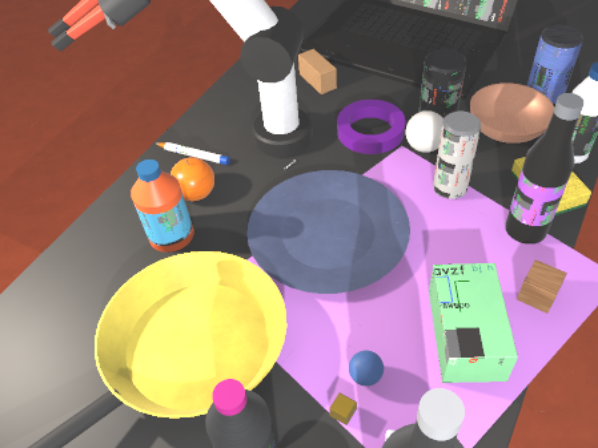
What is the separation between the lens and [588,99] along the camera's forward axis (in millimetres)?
875

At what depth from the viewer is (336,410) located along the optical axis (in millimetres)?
687

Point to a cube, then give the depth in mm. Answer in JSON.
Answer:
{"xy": [541, 286], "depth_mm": 757}

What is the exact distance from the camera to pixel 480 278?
74.7 centimetres

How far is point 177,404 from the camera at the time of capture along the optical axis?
0.725m

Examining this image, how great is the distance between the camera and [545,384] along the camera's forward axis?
60.36 inches

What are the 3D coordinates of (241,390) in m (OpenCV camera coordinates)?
(-0.052, 0.151, 0.542)

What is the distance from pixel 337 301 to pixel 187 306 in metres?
0.206

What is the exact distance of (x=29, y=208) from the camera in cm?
207.8

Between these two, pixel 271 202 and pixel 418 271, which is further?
pixel 271 202

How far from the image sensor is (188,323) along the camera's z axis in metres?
0.801

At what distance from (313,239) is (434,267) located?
7.73 inches

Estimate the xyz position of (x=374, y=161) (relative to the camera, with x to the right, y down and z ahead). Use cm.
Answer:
(12.6, -10.3, 99.1)

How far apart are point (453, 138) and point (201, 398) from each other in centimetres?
48.1

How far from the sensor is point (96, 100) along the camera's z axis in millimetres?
2459

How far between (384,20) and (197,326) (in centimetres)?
78.0

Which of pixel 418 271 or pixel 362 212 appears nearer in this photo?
pixel 418 271
